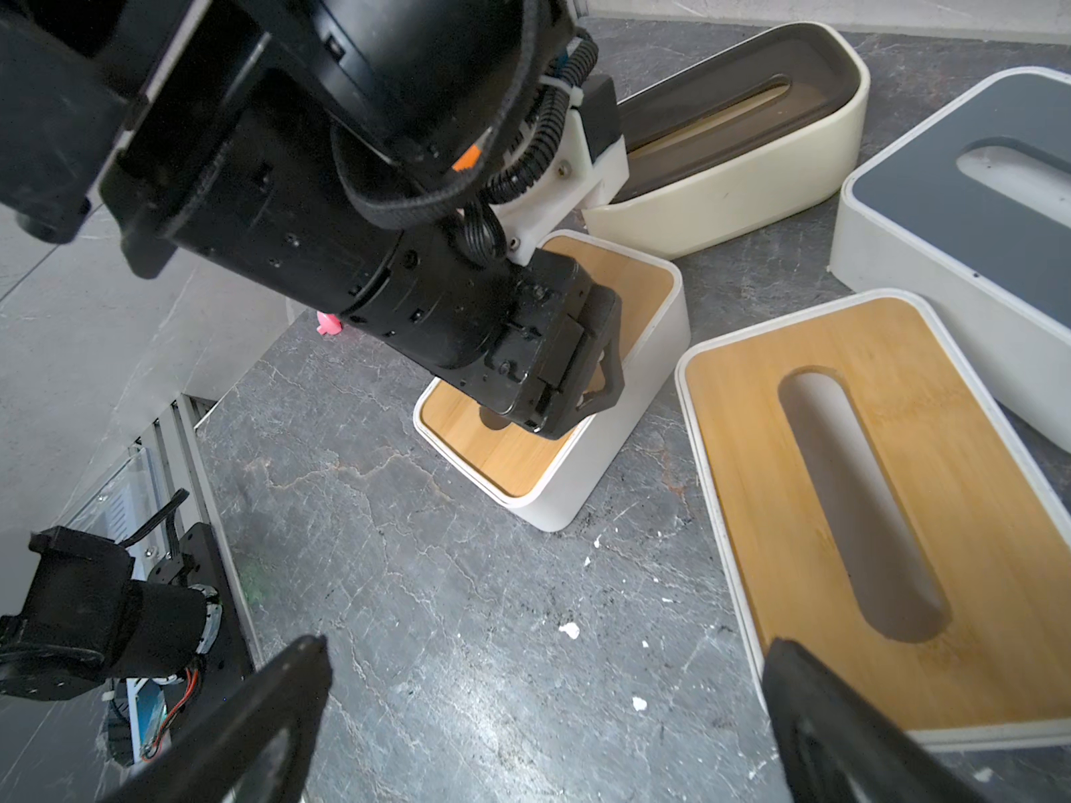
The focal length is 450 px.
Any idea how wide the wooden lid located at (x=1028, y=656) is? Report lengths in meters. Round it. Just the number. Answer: 0.12
